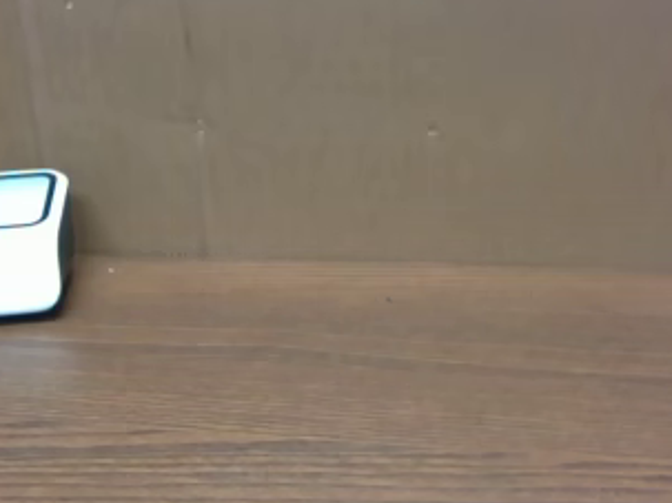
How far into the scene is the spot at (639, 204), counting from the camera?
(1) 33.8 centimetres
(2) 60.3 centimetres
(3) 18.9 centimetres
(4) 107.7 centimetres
(2)
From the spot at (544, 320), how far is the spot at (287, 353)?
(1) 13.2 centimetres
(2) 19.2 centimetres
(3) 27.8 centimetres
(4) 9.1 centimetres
(2)
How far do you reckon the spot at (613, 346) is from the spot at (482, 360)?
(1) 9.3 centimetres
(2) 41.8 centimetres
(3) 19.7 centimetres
(1)
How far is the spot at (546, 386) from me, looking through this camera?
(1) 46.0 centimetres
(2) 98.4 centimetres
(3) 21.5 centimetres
(1)
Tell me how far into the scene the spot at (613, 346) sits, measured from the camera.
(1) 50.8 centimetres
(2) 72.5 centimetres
(1)
